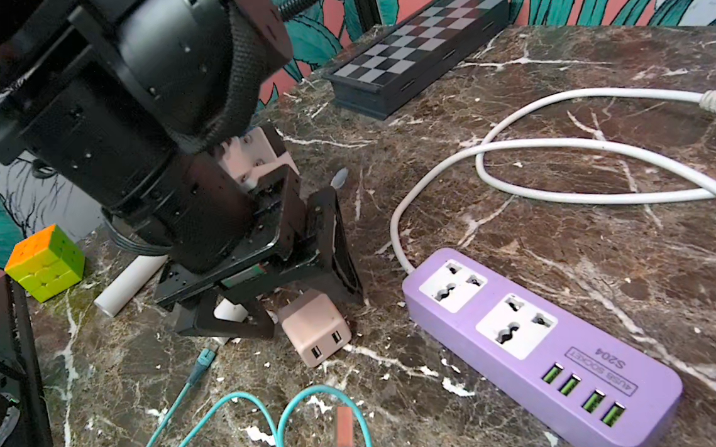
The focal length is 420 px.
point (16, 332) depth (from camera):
18.4in
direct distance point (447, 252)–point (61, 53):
9.7in
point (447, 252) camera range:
12.2in
